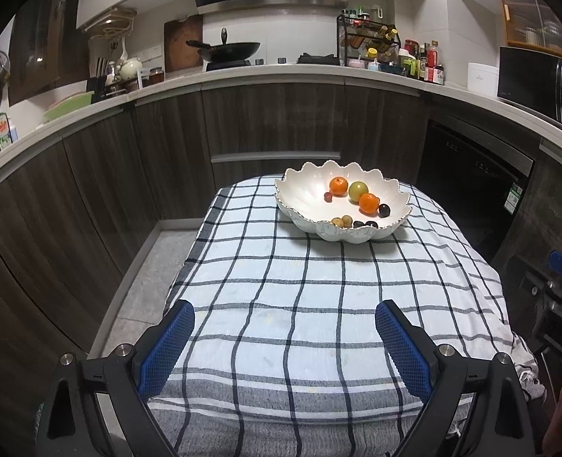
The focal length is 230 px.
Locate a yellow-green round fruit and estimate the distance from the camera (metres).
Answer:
[358, 191], 0.499 metres

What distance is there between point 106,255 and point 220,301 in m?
0.753

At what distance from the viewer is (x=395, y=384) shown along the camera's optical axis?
0.670 feet

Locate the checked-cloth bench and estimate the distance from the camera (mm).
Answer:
(287, 301), 321 mm

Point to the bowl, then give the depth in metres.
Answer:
[306, 191], 0.547 metres

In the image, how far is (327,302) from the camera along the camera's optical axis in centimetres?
31.8

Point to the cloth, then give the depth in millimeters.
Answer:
[287,282], 352 millimeters

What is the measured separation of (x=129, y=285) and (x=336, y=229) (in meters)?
1.006

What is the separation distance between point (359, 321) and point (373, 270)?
4.23 inches

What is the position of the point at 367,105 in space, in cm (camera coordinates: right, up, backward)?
(36.3, 52.4, -84.3)

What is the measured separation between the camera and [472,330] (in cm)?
23.4

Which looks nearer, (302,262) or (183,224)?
(302,262)

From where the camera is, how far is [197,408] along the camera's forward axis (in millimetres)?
196

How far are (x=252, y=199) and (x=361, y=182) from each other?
0.261m

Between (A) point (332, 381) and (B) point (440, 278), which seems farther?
(B) point (440, 278)

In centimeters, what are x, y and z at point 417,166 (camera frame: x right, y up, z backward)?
(67.0, 31.3, -97.5)

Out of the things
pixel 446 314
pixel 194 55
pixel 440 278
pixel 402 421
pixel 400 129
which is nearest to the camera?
pixel 402 421

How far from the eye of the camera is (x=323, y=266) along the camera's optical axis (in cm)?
37.8

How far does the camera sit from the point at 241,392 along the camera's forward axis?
0.699 ft

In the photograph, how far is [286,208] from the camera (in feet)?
1.348

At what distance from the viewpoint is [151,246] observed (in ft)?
3.718
